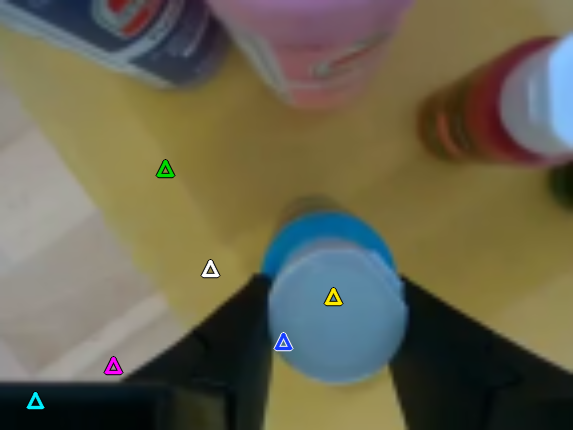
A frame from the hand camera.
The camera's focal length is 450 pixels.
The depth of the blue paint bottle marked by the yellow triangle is 86 millimetres.
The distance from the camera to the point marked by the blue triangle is 87 millimetres.
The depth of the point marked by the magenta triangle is 216 millimetres.
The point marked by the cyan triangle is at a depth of 35 millimetres.
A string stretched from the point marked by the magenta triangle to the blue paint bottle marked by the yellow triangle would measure 170 millimetres.
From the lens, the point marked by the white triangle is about 207 millimetres away.
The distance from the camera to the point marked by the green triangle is 202 millimetres.
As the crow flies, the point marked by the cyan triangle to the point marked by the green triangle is 174 millimetres.
